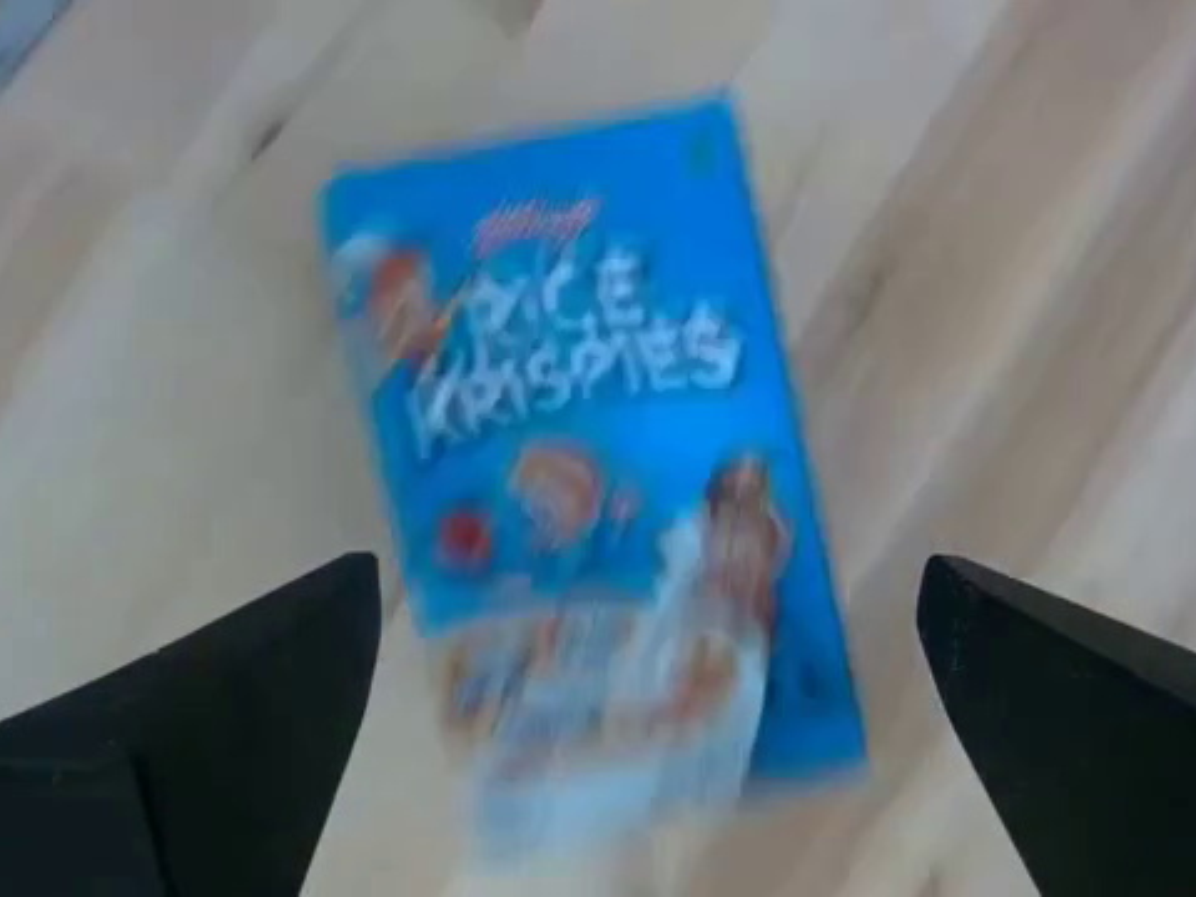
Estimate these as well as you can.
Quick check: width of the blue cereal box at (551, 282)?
7.4cm.
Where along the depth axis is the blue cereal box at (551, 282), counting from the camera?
14.1cm.
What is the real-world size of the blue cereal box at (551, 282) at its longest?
12.3cm.
